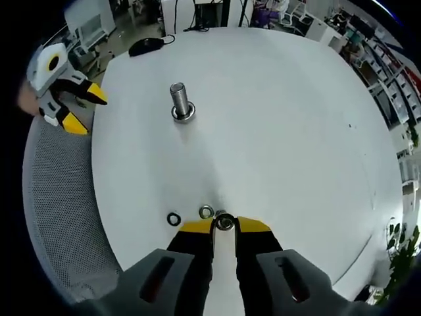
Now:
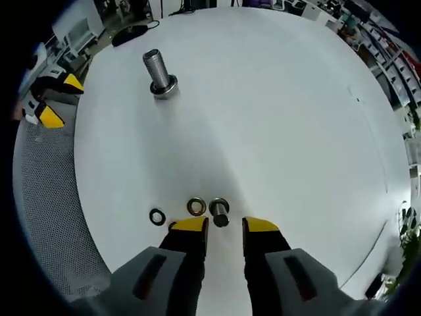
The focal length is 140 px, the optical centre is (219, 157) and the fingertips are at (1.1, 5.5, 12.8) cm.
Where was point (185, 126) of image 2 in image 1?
[200, 149]
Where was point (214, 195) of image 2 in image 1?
[220, 205]
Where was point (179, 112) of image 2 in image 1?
[196, 135]
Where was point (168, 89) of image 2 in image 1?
[187, 117]
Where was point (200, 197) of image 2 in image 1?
[210, 205]
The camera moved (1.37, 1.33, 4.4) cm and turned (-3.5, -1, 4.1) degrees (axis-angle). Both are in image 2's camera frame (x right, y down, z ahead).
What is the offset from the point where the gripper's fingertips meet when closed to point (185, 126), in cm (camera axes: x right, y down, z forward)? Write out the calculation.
Match in image 1: (200, 149)
Lens distortion: small
Corrected for the turn = (200, 149) rotated by (3.5, 1, -4.1) degrees = (202, 142)
Shift in x = 202 - 185 = 17 px
Pixels from centre = 202 - 219 = -17 px
Depth = (focal length * move right - pixels from centre * move ahead) / shift = (140 * 1.37 - (-17) * 4.4) / 17 = (191.8 - (-74.8)) / 17 = 266.6 / 17 = 15.7 cm
Right of the camera ~ -3.9 cm
Down from the camera ~ -3.6 cm
From the fingertips = (right, down, depth) - fingertips = (-3.9, -3.6, 15.7) - (1.1, 5.5, 12.8) = (-5.0, -9.1, 2.9) cm
Is that point where the fingertips would close? no
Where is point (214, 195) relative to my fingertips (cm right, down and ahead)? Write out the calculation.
Match in image 1: (220, 205)
Lens distortion: too large to triangulate
Estimated depth ~ 13.6 cm
Right of the camera ~ -0.5 cm
Down from the camera ~ 3.9 cm
From the fingertips = (right, down, depth) - fingertips = (-0.5, 3.9, 13.6) - (1.1, 5.5, 12.8) = (-1.6, -1.6, 0.8) cm
Is that point where the fingertips would close? maybe
